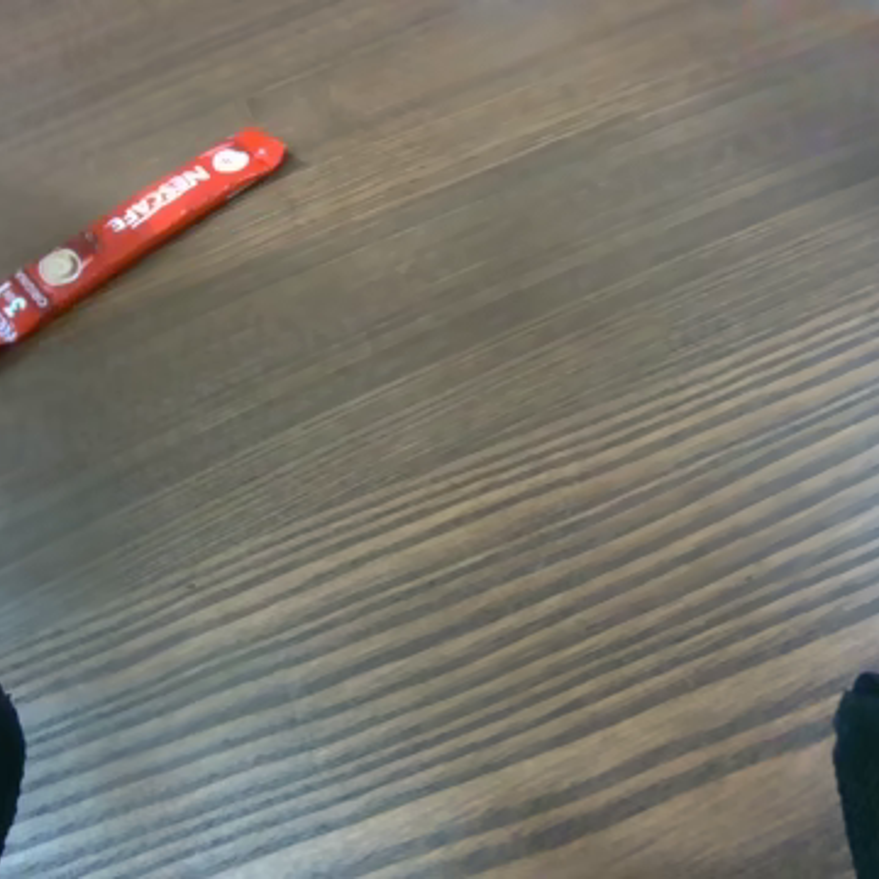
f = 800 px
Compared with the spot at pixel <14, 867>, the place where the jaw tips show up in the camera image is higher.
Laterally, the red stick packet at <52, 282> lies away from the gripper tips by 15.1cm to the left.
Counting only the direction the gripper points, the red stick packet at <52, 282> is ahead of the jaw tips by 23.8cm.
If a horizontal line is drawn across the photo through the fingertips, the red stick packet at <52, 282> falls above it.
